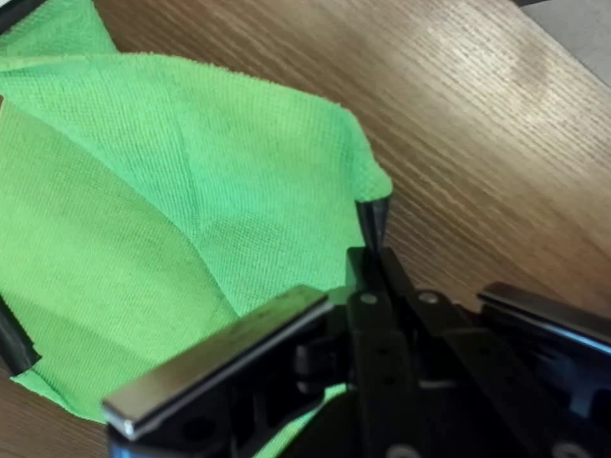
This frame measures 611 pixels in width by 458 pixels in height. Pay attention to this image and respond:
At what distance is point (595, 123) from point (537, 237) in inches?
2.83

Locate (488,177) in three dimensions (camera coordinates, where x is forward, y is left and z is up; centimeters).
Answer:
(27.2, -10.6, 3.0)

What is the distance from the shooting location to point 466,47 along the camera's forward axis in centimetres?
24.8

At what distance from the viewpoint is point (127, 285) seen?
0.901 feet

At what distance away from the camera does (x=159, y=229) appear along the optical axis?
265 millimetres

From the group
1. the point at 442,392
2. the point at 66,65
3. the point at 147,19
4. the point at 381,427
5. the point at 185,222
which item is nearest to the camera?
the point at 381,427

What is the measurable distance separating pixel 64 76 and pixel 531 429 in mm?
222

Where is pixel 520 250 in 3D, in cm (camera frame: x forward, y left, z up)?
(28.9, -13.2, -1.3)

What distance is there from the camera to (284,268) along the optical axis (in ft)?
0.89

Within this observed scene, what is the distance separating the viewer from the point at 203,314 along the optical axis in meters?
0.28

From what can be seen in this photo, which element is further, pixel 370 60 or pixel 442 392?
pixel 370 60

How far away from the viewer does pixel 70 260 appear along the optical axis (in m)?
0.27

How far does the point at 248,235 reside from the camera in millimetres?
264

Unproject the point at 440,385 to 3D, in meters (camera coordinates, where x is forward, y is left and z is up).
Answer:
(0.098, -0.028, -0.033)

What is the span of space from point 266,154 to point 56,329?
0.17 meters

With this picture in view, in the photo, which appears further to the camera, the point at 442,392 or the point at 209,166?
the point at 209,166

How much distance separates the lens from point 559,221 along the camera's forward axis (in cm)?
28.4

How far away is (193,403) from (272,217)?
17.3 centimetres

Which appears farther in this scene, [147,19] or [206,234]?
[206,234]

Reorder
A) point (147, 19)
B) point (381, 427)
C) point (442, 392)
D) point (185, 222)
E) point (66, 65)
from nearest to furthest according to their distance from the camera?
point (381, 427) → point (442, 392) → point (66, 65) → point (147, 19) → point (185, 222)

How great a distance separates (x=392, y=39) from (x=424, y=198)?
9.0cm

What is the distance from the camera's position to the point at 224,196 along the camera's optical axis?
251mm

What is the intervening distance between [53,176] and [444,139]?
0.22 meters
